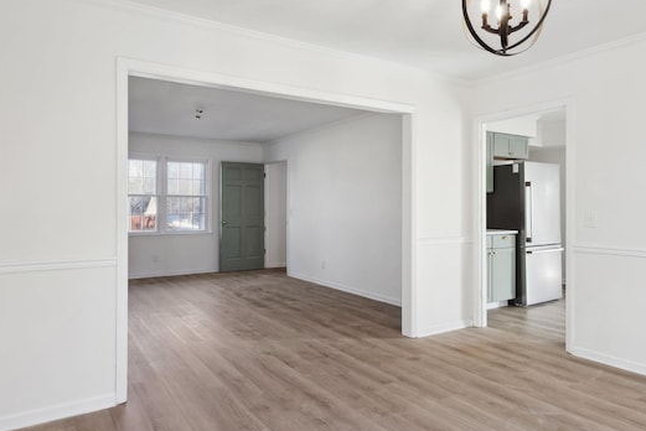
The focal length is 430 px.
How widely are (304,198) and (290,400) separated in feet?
16.6

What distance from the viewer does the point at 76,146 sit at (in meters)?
2.64

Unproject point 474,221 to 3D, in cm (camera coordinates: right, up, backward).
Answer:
(161, -6, -473)

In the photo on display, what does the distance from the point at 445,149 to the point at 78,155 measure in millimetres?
3415

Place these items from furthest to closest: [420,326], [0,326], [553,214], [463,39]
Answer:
[553,214] > [420,326] > [463,39] > [0,326]

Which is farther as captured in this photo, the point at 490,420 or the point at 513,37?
the point at 513,37

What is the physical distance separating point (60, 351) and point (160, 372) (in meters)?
0.88

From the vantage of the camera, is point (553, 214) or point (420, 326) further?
point (553, 214)

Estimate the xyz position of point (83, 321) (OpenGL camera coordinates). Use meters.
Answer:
(-1.51, -0.67, -2.66)

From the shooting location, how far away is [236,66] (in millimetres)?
3250

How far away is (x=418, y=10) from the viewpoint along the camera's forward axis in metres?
3.04

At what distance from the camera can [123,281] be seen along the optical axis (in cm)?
280

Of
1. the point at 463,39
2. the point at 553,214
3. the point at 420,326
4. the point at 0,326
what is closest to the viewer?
the point at 0,326

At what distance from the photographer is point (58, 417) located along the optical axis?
2549mm

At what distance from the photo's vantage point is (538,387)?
10.4ft

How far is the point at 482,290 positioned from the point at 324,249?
2982mm

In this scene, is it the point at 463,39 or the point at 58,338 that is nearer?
the point at 58,338

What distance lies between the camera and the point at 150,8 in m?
2.87

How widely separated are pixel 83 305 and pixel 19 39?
165 centimetres

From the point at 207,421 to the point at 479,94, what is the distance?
408 centimetres

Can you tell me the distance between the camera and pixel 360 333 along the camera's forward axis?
4.42 m

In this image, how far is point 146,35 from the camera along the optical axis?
288 centimetres

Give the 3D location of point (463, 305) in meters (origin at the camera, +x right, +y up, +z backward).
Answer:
(1.49, -0.96, -4.72)
